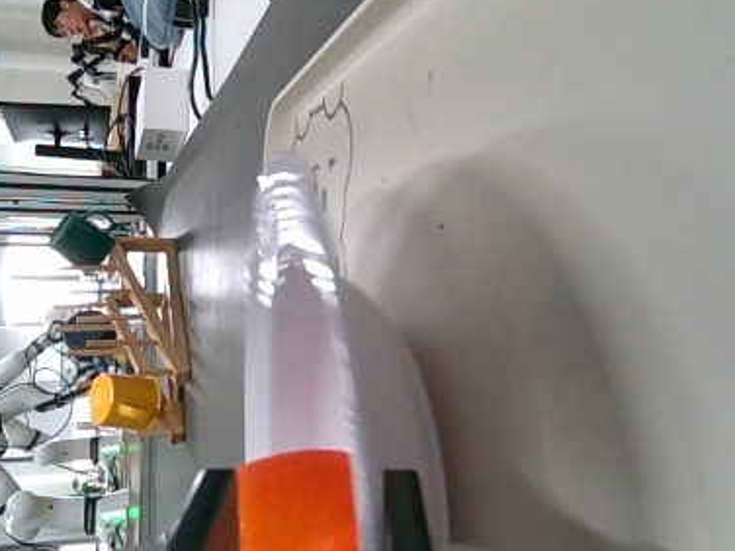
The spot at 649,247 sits 14 cm from the camera.
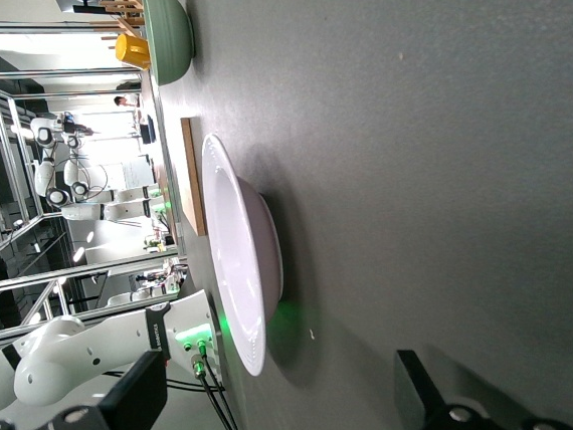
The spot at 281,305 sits 34 cm from the camera.
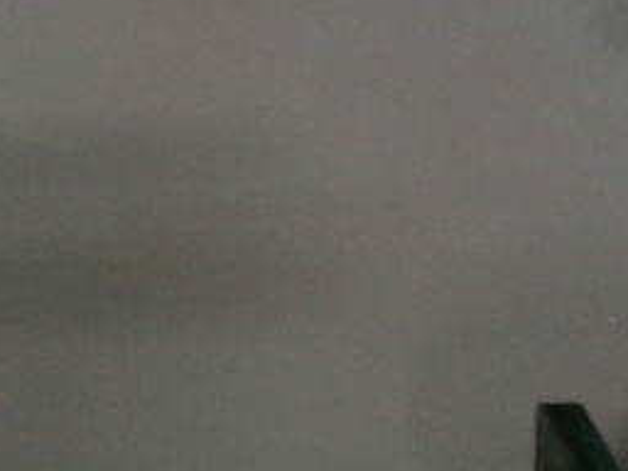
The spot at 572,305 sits 60 cm from the camera.
